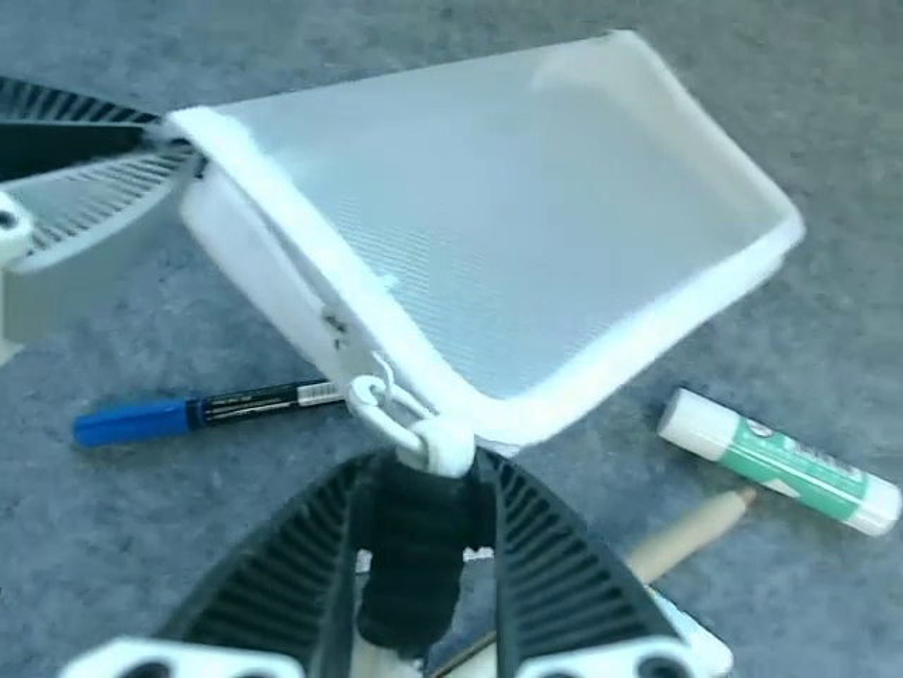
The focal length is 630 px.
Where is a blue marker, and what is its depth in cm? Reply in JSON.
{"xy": [199, 413], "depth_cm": 22.9}
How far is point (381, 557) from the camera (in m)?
0.111
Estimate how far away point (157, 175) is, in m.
0.154
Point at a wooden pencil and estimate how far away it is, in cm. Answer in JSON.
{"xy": [692, 534], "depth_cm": 21.2}
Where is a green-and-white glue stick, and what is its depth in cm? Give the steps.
Pixel: (783, 464)
Edges: (770, 488), (793, 439)
Apparent size = √((793 − 770)² + (488 − 439)²) = 54 px
Physical size ≈ 1.9 cm
Distance = focal length × physical size ÷ apparent size = 630 × 1.9 ÷ 54 = 22.2 cm
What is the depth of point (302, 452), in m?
0.232
